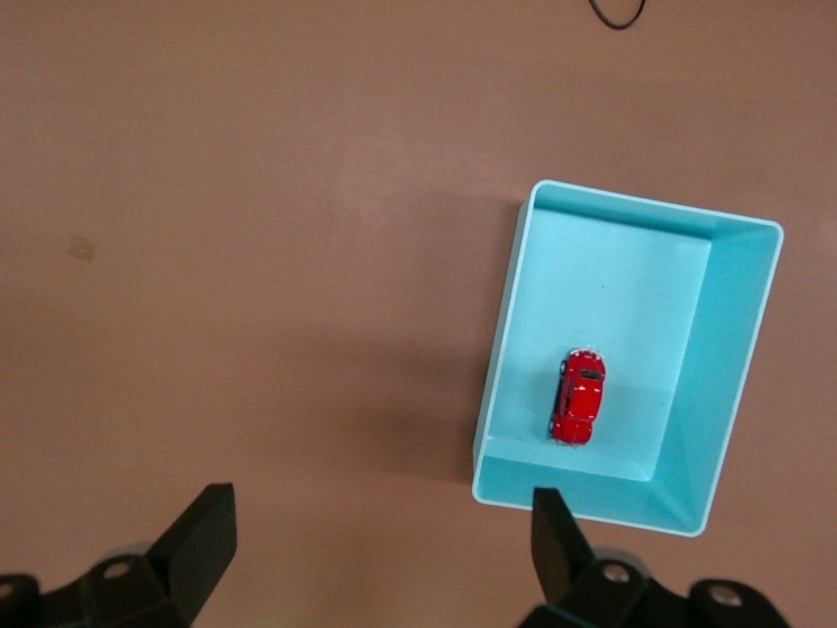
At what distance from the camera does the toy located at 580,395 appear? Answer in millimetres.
Roughly 543 millimetres.
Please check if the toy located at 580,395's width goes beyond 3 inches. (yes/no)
no
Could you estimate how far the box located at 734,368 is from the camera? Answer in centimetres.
The depth is 49.7 centimetres.
